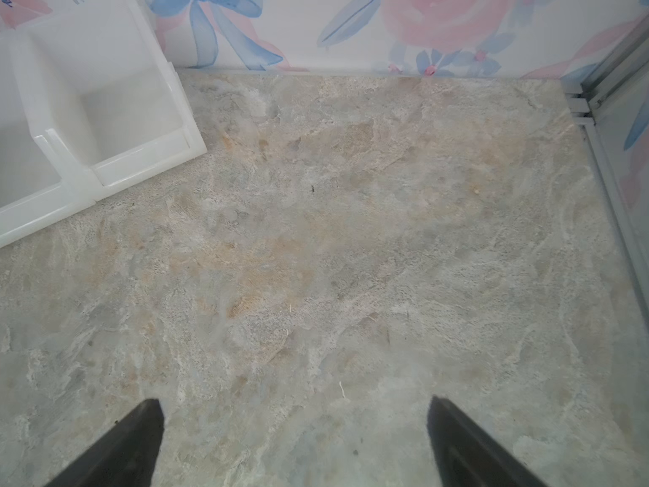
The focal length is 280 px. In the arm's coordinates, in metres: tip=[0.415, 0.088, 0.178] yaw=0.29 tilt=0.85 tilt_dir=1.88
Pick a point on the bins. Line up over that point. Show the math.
Bins: at (44, 144)
Spot straight below the gripper: (305, 392)
Error right in the picture ≈ -0.235 m
Error up in the picture ≈ 0.187 m
Picture right, in the arm's axes = (cos(yaw), sin(yaw)) = (cos(0.29), sin(0.29)) = (0.958, 0.286)
Picture up, in the arm's axes = (-sin(yaw), cos(yaw)) = (-0.286, 0.958)
Move = error right · picture right + error up · picture up = -0.235 · (0.958, 0.286) + 0.187 · (-0.286, 0.958) = (-0.279, 0.112) m
Goal = tip + move = (0.415, 0.088) + (-0.279, 0.112) = (0.136, 0.200) m
Length of the move = √((-0.279)² + 0.112²) = 0.301 m
Lined up before the move (within 0.02 m)? 0.301 ≥ 0.02, so no
